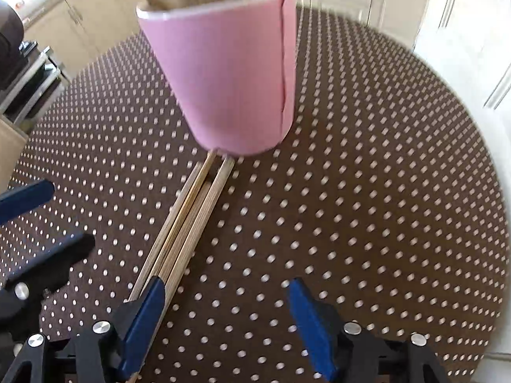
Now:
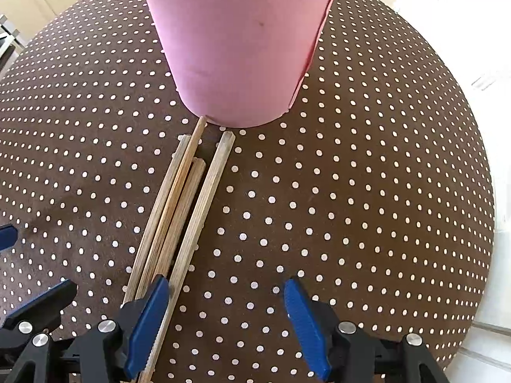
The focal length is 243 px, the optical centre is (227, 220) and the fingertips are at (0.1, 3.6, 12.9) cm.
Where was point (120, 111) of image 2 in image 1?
[144, 141]
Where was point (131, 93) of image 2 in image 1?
[154, 128]
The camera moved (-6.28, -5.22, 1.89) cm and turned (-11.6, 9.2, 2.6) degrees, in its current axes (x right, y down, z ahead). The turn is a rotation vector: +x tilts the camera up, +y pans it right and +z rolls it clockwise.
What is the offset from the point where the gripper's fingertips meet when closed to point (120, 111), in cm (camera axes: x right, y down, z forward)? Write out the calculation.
Same point in image 1: (144, 141)
Lens distortion: too large to triangulate
Depth by eye ≈ 12.1 cm
Right of the camera ≈ -6.2 cm
Down from the camera ≈ -6.4 cm
Offset = (right, down, depth) − fingertips = (-6.2, -6.4, 12.1) − (0.1, 3.6, 12.9) = (-6.3, -10.0, -0.8) cm
Between the fingers? no
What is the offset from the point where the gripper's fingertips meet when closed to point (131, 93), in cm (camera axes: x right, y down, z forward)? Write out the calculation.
Same point in image 1: (154, 128)
Lens distortion: too large to triangulate
Depth by eye ≈ 12.2 cm
Right of the camera ≈ -5.7 cm
Down from the camera ≈ -7.6 cm
Offset = (right, down, depth) − fingertips = (-5.7, -7.6, 12.2) − (0.1, 3.6, 12.9) = (-5.8, -11.2, -0.7) cm
Between the fingers? no
